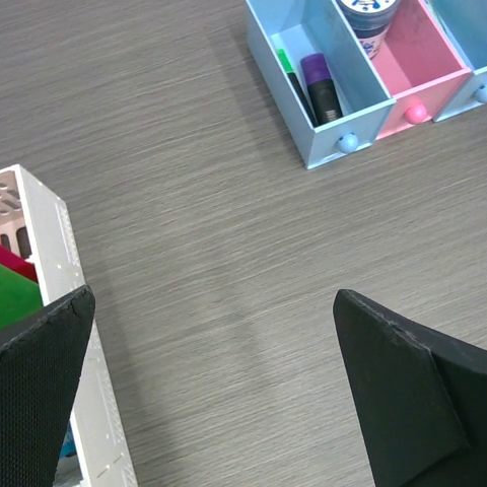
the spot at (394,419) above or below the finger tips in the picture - below
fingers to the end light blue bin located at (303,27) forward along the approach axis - 38.7 centimetres
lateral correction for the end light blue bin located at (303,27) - right
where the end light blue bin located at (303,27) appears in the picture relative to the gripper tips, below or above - above
